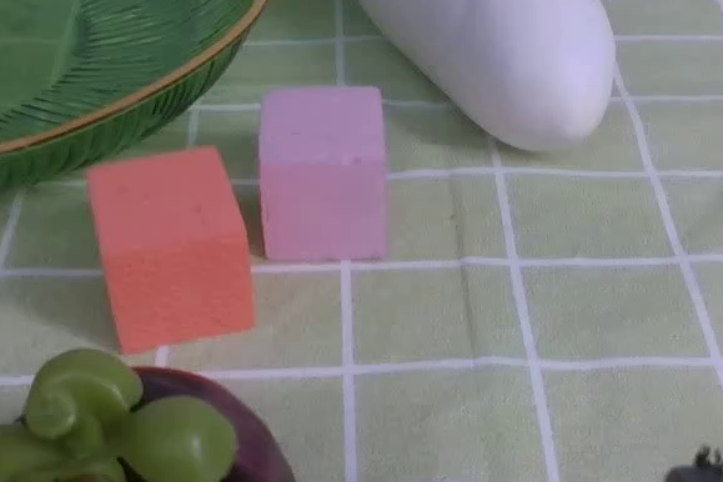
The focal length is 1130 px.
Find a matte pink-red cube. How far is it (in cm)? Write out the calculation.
Position in the image: (175, 250)
Endpoints: (155, 154), (192, 338)
Span in pixels = sqrt((192 - 155)^2 + (338 - 154)^2) = 188 px
Real span ≈ 4.8 cm
Depth = focal length * real span / span in pixels = 1130 * 4.8 / 188 = 28.9 cm
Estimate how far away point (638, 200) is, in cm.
33.7
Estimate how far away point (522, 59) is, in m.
0.321
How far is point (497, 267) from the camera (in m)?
0.315
